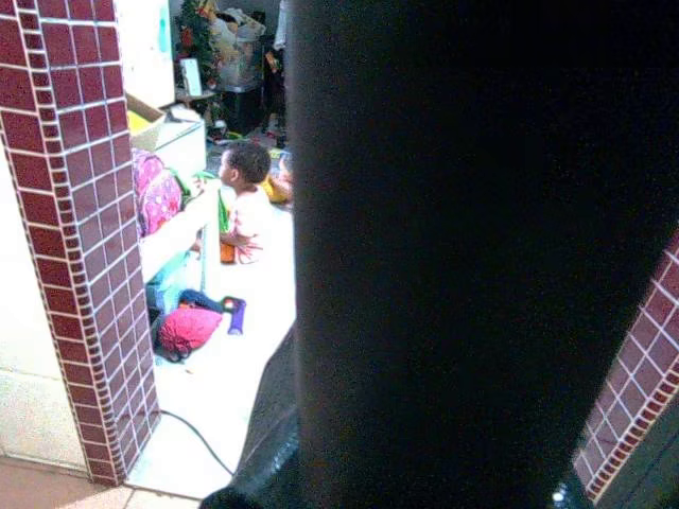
proximity winner the spot at 232,332 vs the spot at 459,341:
The spot at 459,341.
the spot at 91,388 or the spot at 422,77 farther away:
The spot at 91,388.
nearer to lens (the spot at 21,424 / the spot at 489,94):
The spot at 489,94.
depth at the spot at 33,392:
76 cm.
